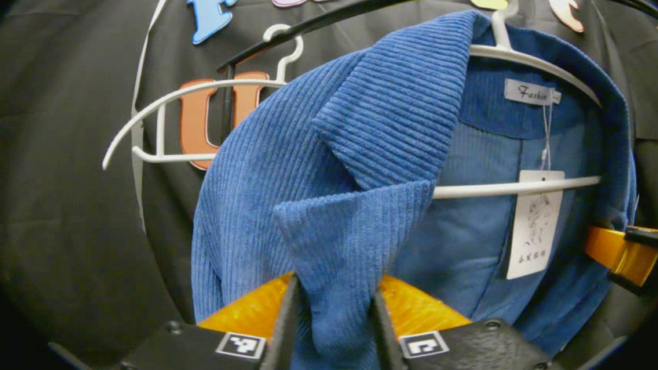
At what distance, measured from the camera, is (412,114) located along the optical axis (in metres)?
0.093

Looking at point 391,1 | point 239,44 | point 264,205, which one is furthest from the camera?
point 239,44

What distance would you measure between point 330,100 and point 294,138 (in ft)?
0.088

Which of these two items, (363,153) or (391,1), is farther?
(391,1)

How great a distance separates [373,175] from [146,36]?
0.912m

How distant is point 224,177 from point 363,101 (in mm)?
83

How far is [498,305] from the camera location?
5.54 inches

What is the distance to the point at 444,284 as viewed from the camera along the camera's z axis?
0.469 feet

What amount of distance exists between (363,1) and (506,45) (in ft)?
0.417

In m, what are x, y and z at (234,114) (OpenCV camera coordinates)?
(-0.238, -0.195, 0.571)

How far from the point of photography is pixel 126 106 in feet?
1.743

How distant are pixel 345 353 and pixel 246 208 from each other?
0.349 feet

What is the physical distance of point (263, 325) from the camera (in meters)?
0.081

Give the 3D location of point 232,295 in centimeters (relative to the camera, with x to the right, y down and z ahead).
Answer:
(-5.6, 7.4, 12.5)

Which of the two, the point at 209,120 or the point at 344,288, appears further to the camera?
the point at 209,120

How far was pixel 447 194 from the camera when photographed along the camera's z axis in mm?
127

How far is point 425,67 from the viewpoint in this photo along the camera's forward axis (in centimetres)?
9.2

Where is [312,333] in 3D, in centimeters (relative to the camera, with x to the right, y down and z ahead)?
(-1.0, 9.6, 11.8)

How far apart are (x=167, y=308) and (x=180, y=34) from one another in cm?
110.7

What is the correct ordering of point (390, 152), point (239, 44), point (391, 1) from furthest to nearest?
point (239, 44)
point (391, 1)
point (390, 152)

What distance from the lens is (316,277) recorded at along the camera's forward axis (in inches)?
4.35

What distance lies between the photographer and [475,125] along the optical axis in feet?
0.415
